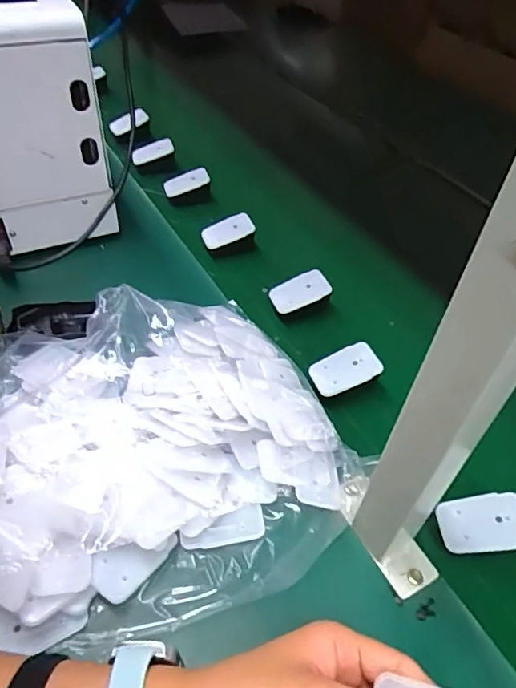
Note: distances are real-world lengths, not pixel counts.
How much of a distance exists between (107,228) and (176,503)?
0.411 meters

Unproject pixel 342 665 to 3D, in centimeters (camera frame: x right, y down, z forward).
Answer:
(4.6, 17.7, 29.1)

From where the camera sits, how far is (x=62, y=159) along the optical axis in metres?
0.592

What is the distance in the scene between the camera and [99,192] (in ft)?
2.090

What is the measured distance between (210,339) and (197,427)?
0.376ft

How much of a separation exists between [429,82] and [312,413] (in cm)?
132.7

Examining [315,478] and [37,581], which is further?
[315,478]

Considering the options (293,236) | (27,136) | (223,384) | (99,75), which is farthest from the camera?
(293,236)

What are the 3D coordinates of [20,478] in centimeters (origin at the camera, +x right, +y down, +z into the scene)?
(-18.2, 10.2, 39.3)

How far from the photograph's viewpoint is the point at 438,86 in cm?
143.2

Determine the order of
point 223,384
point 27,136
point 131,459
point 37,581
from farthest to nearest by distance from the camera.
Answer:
point 27,136 > point 223,384 > point 131,459 > point 37,581

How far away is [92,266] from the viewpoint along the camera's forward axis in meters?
0.688

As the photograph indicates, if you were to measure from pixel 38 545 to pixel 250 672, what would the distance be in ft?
0.580

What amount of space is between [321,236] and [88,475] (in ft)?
3.092

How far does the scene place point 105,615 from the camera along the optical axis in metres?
0.379

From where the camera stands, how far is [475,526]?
42.6 centimetres

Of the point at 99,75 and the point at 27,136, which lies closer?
the point at 27,136

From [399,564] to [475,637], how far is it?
0.068 meters

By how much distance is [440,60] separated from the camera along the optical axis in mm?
1440

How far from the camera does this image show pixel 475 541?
0.421 meters

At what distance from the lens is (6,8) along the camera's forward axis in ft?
1.589

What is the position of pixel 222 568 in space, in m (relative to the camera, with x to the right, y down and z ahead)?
(-0.028, 0.175, 0.407)

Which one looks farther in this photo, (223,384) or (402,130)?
(402,130)
